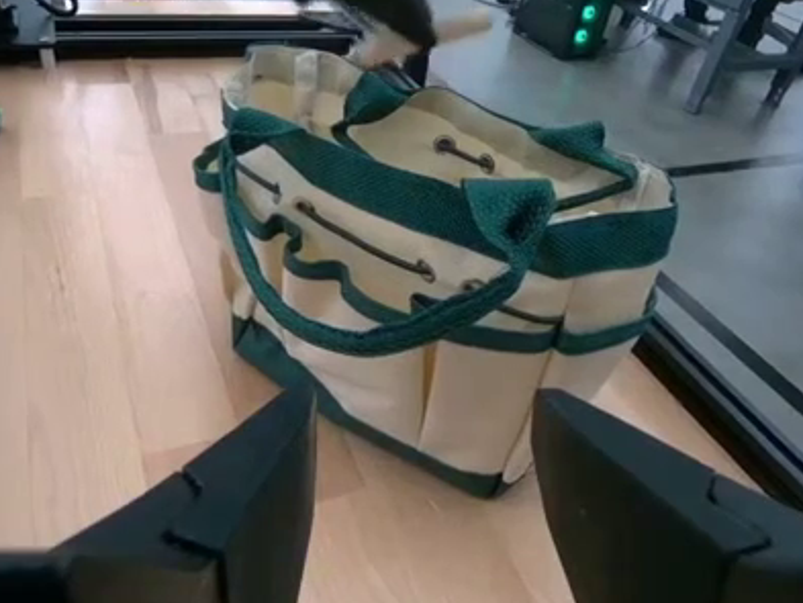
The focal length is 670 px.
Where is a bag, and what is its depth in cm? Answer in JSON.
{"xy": [444, 236], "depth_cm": 23.0}
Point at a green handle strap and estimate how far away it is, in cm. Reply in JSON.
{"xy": [511, 205], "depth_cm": 20.8}
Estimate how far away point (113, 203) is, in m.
0.462
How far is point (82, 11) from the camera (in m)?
0.686
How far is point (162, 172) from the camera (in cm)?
50.2
